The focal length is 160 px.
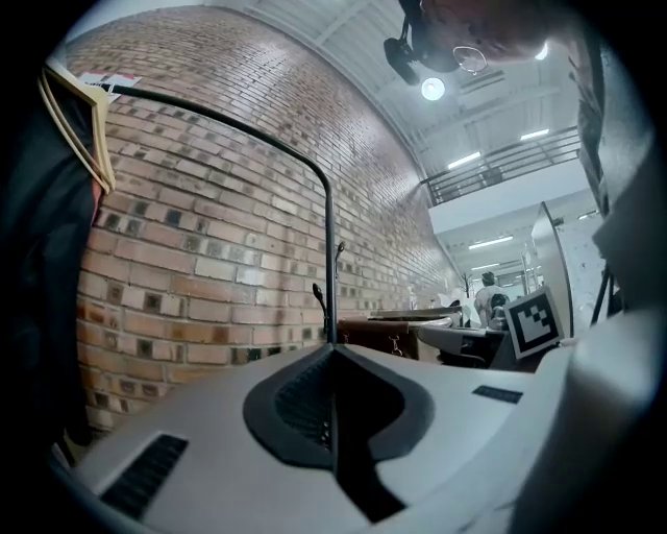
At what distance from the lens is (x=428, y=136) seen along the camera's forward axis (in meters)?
3.59

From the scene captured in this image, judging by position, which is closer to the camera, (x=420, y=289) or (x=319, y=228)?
(x=319, y=228)

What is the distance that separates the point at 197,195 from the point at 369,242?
3.008 ft

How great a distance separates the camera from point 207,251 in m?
0.39

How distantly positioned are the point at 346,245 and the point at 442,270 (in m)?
2.98

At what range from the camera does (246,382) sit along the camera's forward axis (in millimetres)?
58

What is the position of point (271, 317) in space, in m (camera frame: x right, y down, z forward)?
(-0.214, 0.173, 0.491)

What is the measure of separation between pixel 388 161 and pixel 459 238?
117.67 inches

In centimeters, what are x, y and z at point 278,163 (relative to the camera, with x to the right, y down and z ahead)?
(-26.0, -47.1, 62.6)

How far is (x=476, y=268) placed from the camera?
4.47m

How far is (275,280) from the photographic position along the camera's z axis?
530 mm

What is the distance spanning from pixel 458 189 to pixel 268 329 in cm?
447.9

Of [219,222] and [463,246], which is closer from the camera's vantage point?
[219,222]

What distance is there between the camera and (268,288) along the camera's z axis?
0.51 meters

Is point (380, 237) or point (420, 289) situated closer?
point (380, 237)

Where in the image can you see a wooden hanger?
(77, 108)

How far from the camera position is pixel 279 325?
1.651ft

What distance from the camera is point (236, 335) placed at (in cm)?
40.1

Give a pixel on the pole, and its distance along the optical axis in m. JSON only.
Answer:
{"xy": [330, 251], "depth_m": 0.415}
